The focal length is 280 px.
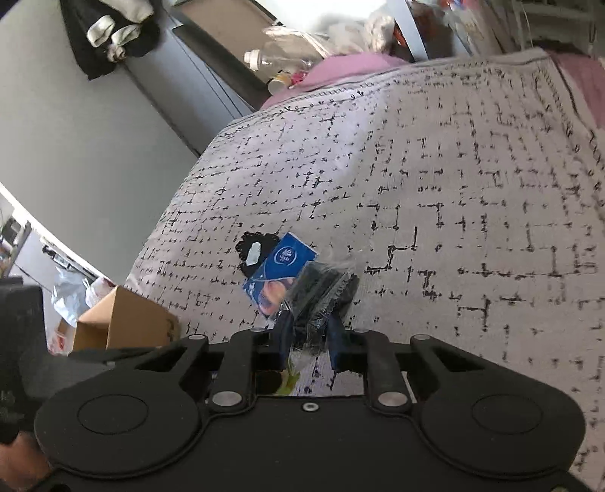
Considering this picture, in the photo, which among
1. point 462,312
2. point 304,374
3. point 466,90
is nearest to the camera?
point 462,312

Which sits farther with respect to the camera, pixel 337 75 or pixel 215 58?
pixel 215 58

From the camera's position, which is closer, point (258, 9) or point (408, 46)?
point (408, 46)

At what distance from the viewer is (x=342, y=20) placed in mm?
745

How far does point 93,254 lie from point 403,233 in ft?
4.711

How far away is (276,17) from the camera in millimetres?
790

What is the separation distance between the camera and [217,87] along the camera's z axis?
1.145 m

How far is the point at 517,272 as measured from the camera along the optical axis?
0.167 metres

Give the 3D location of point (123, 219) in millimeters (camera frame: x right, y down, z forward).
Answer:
(-979, -155, 1230)

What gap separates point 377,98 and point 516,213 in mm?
296

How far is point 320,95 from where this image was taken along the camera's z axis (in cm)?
49.0

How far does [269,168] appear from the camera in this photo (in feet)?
1.417

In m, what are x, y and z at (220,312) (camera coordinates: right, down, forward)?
(-0.103, 0.071, 0.303)

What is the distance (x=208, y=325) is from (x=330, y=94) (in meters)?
0.446

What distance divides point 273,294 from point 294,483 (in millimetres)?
205

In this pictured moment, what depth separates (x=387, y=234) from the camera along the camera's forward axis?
24.2 centimetres

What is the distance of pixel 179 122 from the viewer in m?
1.405

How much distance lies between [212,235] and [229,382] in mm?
363

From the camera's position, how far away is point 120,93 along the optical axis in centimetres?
110.4

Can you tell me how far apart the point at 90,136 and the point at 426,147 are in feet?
4.944

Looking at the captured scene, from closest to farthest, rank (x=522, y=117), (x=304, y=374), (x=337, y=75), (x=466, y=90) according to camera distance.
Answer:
(x=304, y=374), (x=522, y=117), (x=466, y=90), (x=337, y=75)

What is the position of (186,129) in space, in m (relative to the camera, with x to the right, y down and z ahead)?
(-0.739, -0.709, 1.450)

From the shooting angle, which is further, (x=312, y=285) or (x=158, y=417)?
(x=312, y=285)
